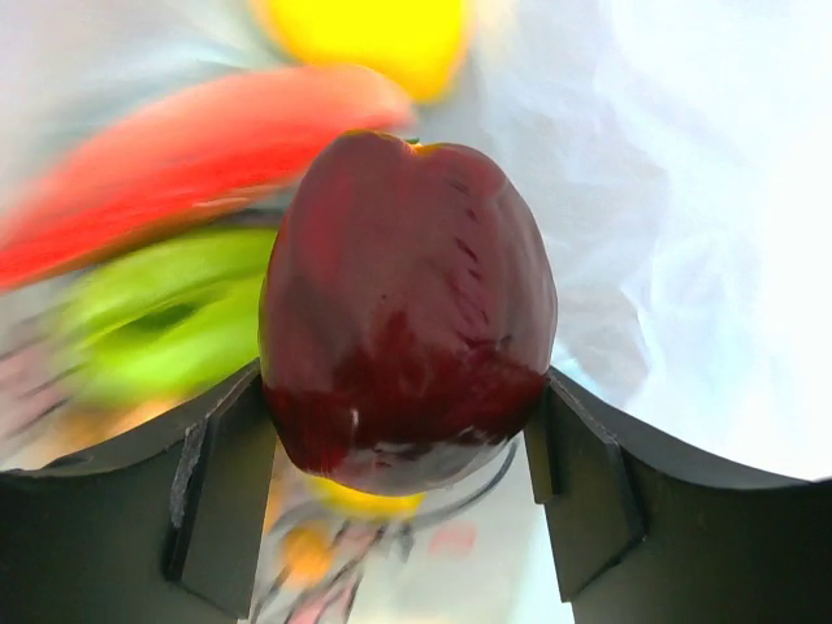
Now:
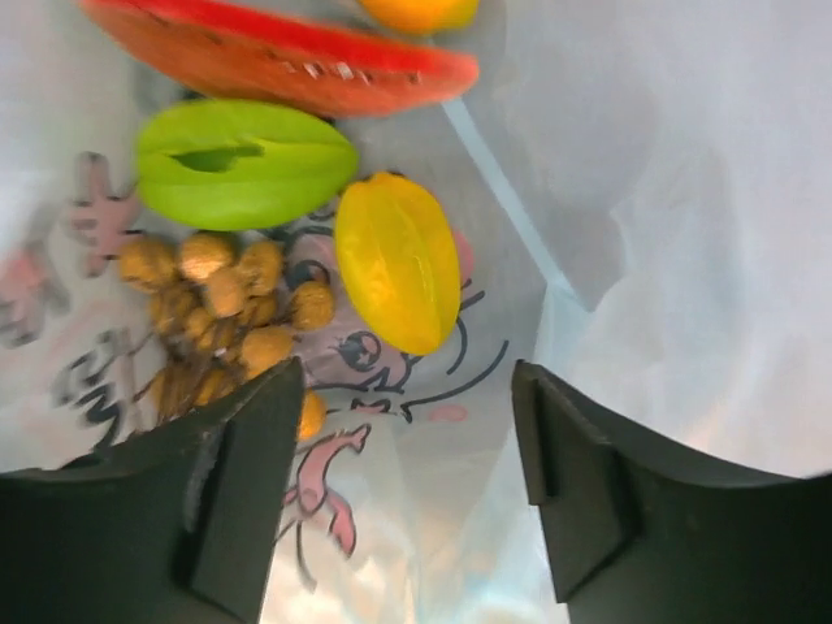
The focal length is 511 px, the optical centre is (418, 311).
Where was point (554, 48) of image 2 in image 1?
[558, 122]
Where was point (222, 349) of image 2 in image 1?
hidden
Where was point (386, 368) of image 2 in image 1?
hidden
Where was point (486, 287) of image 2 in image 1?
hidden
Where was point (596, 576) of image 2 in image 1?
on the gripper
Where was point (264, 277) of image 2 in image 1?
hidden
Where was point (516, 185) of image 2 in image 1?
hidden
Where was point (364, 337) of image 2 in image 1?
hidden
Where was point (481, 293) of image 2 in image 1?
hidden
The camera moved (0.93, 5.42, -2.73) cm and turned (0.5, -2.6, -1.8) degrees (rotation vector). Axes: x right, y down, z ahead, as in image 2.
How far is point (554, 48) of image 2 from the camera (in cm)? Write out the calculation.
Match in image 1: (558, 122)
Lens distortion: small
Corrected for the turn = (558, 122) rotated by (-0.5, 2.6, 1.8) degrees = (589, 129)
Disparity in y = 129 - 48 = 81 px
Pixels from centre = 129 - 311 = -182 px
Depth = (focal length * move down - pixels from centre * move ahead) / disparity = (511 * 5.42 - (-182) * (-2.73)) / 81 = (2769.62 - 496.86) / 81 = 2272.76 / 81 = 28.1 cm
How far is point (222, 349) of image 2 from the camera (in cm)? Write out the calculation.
Match in image 1: hidden, so can't triangulate
Depth by eye: about 24.9 cm
